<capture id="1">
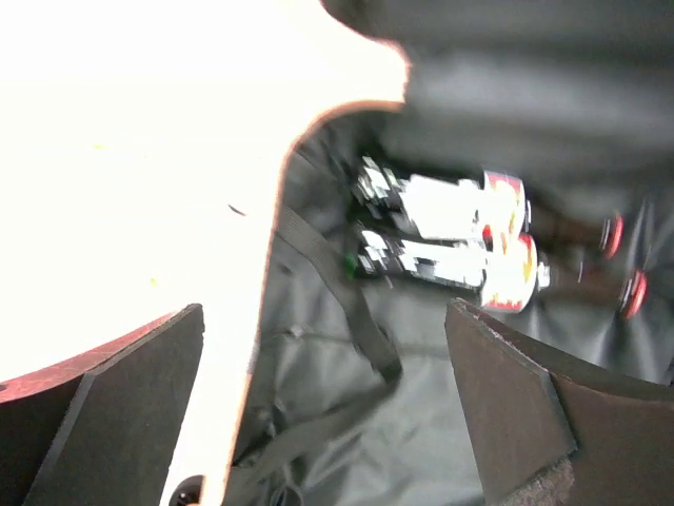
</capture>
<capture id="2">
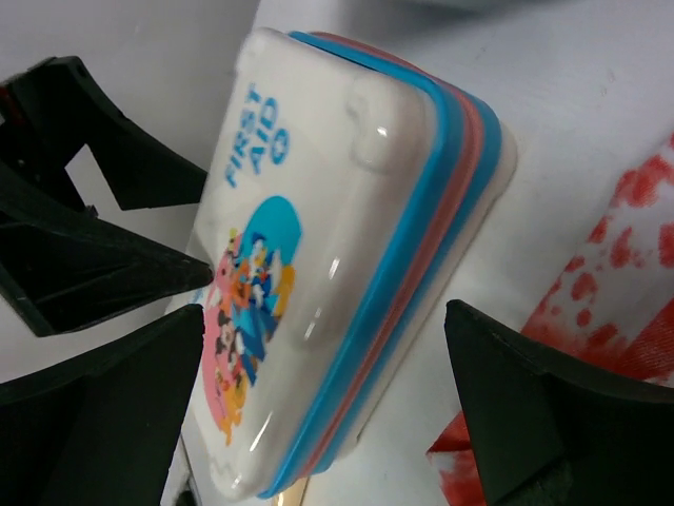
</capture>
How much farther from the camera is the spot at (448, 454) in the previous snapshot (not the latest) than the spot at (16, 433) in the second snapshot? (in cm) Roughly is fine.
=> 30
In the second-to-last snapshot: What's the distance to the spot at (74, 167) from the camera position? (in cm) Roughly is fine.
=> 38
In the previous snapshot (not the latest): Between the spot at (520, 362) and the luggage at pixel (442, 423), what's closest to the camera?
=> spot at (520, 362)
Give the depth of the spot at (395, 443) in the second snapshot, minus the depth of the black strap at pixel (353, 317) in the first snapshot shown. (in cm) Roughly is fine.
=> -16
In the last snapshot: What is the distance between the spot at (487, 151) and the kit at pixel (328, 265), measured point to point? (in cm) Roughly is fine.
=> 7
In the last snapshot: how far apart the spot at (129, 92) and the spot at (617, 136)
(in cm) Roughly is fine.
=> 42
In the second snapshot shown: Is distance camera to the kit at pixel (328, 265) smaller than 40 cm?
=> yes
